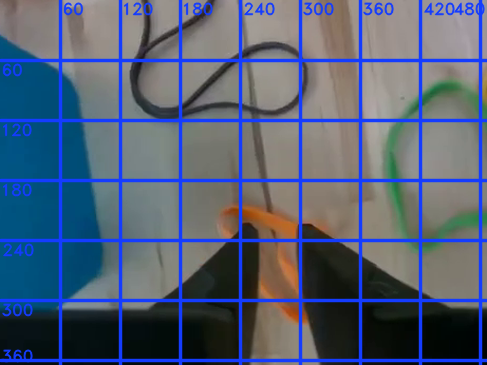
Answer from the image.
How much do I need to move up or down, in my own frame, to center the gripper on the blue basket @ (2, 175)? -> Up 1.7 centimetres.
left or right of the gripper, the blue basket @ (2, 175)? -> Left.
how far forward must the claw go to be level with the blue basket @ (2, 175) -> 1.2 centimetres.
